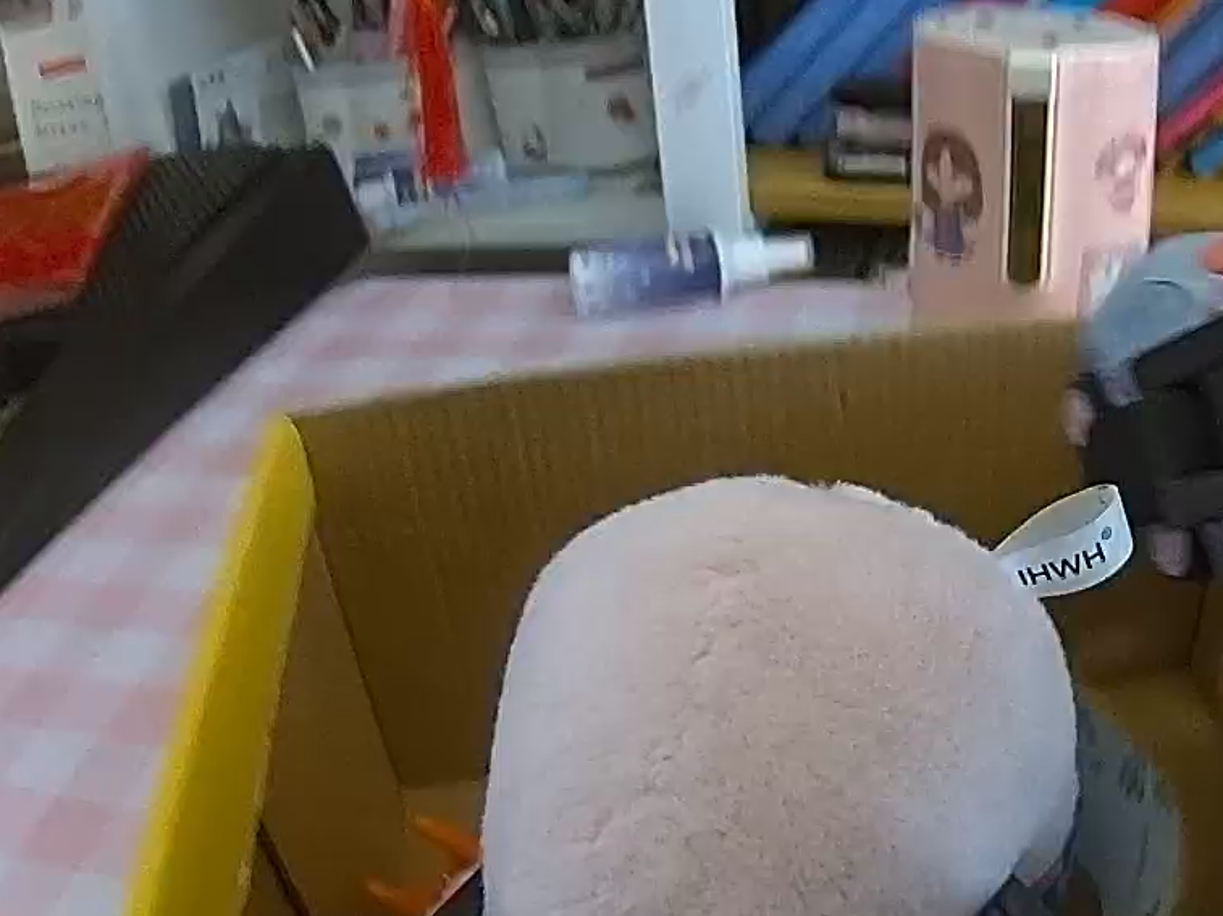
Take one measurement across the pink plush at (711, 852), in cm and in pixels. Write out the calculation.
Physical span ≈ 5.3 cm
Endpoints: (481, 819), (995, 894)
Span in pixels = √((995 - 481)² + (894 - 819)²) = 519 px
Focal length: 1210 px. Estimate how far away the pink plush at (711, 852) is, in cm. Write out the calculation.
Distance from the camera = focal length · physical span / span in pixels = 1210 · 5.3 / 519 = 12.4 cm
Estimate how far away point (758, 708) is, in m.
0.117
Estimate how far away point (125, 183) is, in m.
0.614
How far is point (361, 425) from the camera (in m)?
0.254
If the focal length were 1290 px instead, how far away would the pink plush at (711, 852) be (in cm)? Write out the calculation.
Distance from the camera = focal length · physical span / span in pixels = 1290 · 5.3 / 519 = 13.2 cm
